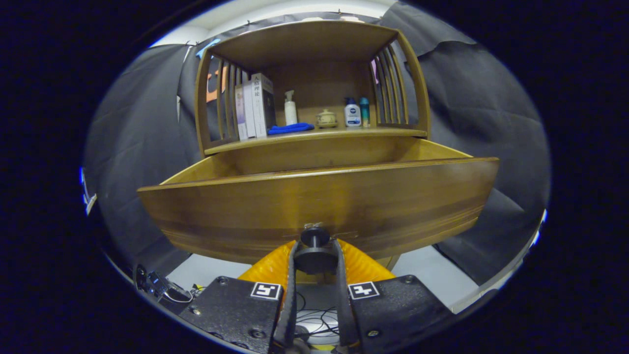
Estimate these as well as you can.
Q: Measure the surface at (305, 80) to the wooden drawer at (319, 201), straight line. I need it in cm. Reply in plain English.
A: They're about 61.6 cm apart.
Q: Looking at this photo, is the countertop stand books at (253, 105) or the wooden drawer at (319, 201) farther from where the picture was taken? Reply in plain English.
A: Farther: the countertop stand books
Q: How far is the teal bottle at (364, 111) beyond the surface at (232, 228) as seen from the camera? I need it in cm. Reply in plain English.
A: The teal bottle at (364, 111) is 40.2 cm farther back.
Q: Which is more close to camera, the small lidded pot at (326, 118) or the surface at (221, 242)? Reply in plain English.
A: The surface at (221, 242) is the nearer one.
Q: Check: the white pump bottle at (291, 108) nearer than 70 cm to camera?
A: yes
Q: Is the blue cloth at (290, 129) out past 90 cm from the camera?
A: no
Q: Estimate the distance between the camera and the surface at (305, 80). I need it in cm. Reply in plain English.
A: The depth is 52.3 cm.
Q: Of the two, the surface at (423, 176) and the surface at (344, 65), which one is farther back? Reply in plain English.
A: The surface at (344, 65) lies farther out.
